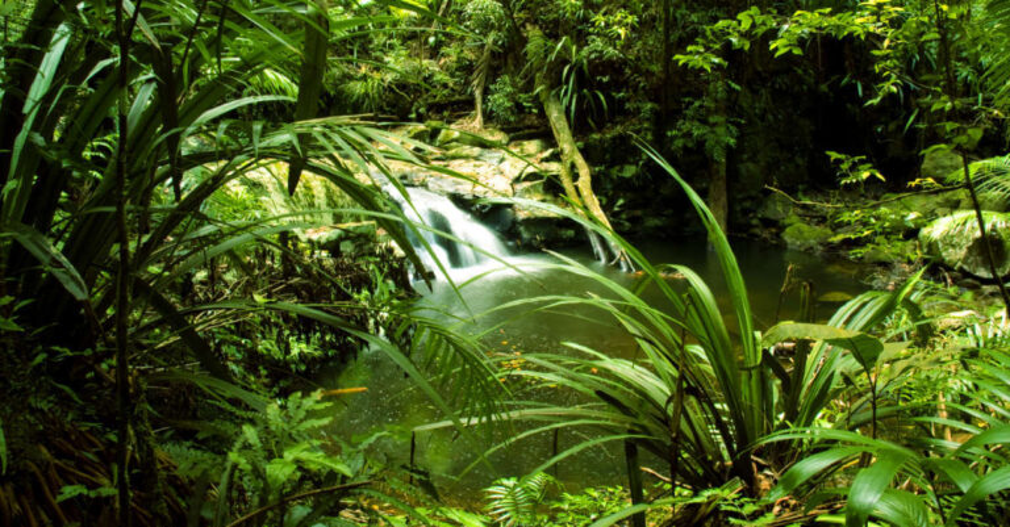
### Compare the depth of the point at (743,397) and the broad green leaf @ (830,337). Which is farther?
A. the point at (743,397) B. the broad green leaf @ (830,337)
A

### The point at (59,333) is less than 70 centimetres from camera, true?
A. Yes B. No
B

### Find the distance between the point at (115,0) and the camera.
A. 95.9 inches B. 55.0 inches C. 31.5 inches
B

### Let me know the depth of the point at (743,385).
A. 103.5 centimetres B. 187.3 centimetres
B

